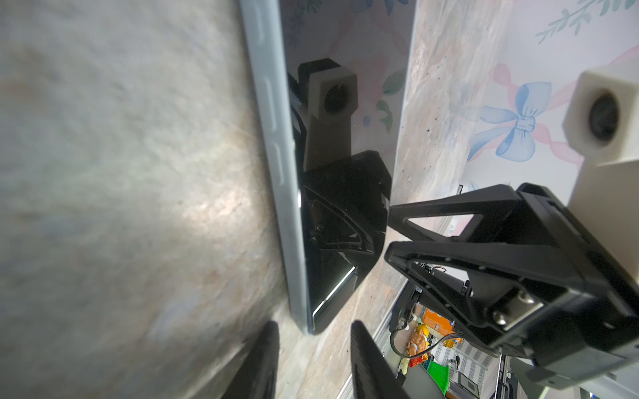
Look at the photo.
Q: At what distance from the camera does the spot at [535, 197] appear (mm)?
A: approx. 143mm
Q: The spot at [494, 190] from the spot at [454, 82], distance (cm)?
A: approx. 11cm
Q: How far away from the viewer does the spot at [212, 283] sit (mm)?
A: approx. 65mm
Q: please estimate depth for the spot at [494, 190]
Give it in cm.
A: approx. 15cm
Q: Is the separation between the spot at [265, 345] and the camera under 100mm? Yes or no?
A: yes
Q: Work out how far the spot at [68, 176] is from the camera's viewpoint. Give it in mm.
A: approx. 37mm
